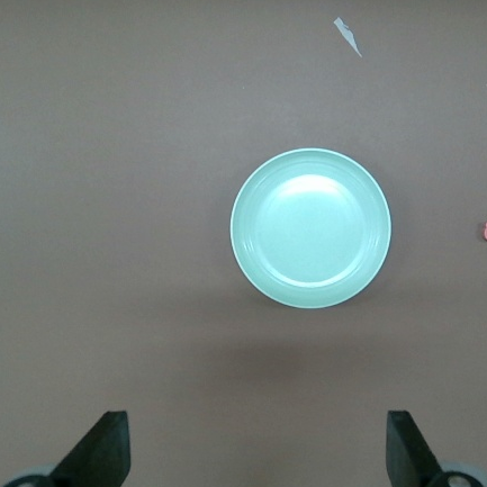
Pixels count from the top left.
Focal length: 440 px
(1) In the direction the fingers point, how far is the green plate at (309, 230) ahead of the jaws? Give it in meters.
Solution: Along the tool axis, the green plate at (309, 230) sits beyond the tool tip by 0.401 m.
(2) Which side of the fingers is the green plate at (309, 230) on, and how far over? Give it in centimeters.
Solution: To line the gripper up with the green plate at (309, 230), it needs to move 3.9 cm to the right.
